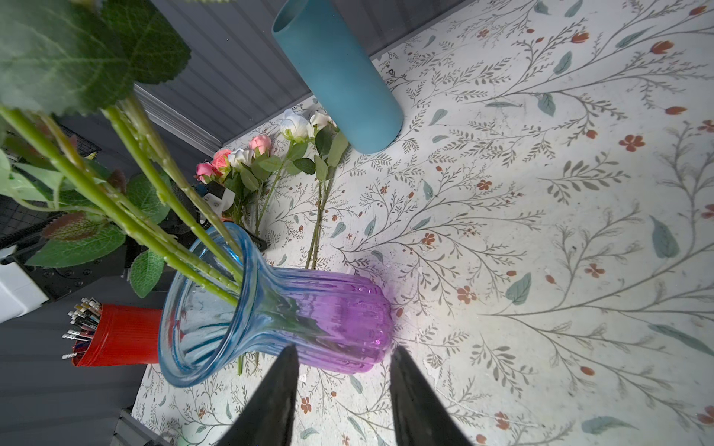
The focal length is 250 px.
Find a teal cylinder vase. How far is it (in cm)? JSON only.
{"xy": [321, 47], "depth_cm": 28.8}
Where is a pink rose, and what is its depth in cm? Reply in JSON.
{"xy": [261, 143], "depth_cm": 60.9}
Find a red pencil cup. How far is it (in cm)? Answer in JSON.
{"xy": [125, 342], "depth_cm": 48.6}
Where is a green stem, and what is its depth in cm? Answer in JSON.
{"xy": [83, 181], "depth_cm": 10.1}
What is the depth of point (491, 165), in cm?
30.9
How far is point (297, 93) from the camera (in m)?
0.69
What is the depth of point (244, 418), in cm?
6.2
